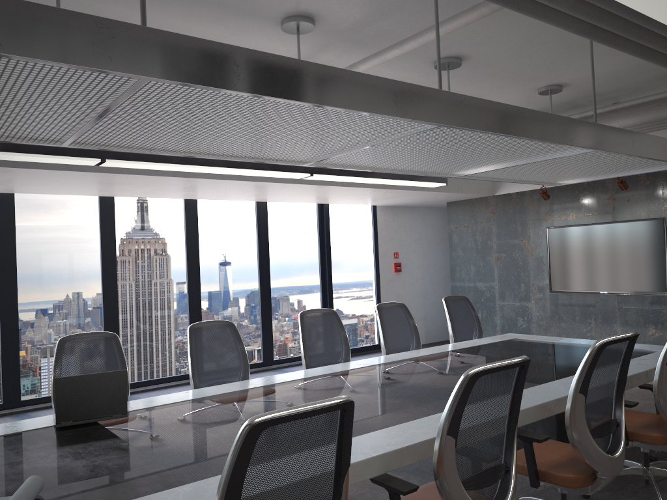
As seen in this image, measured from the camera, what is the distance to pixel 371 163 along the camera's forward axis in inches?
173

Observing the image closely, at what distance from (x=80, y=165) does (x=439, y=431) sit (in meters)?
4.50

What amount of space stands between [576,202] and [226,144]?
6.15m

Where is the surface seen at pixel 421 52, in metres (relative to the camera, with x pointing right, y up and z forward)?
(0.76, 1.70, 4.97)

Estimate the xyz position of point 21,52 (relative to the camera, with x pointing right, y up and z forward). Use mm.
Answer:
(-1025, 650, 1899)

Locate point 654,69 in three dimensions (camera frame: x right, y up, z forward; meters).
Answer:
(3.18, 1.79, 5.72)

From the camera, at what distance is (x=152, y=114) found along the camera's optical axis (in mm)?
2742

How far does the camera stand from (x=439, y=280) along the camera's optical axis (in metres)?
11.1

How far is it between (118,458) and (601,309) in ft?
22.9

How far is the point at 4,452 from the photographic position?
2738mm

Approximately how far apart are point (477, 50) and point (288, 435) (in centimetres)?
417

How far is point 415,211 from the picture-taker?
423 inches

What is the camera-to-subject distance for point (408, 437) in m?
2.67

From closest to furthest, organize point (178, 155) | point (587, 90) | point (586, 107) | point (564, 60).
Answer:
point (178, 155) < point (564, 60) < point (587, 90) < point (586, 107)

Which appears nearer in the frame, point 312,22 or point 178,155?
point 178,155

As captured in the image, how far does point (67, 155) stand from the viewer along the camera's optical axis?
14.4ft

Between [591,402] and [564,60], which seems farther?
[564,60]

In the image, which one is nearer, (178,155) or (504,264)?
(178,155)

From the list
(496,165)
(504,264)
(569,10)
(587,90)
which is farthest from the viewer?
(504,264)

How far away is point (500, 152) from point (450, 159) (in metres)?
0.38

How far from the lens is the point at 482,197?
9.38 metres

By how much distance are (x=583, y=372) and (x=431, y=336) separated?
26.7 ft

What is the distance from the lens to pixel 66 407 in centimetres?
311
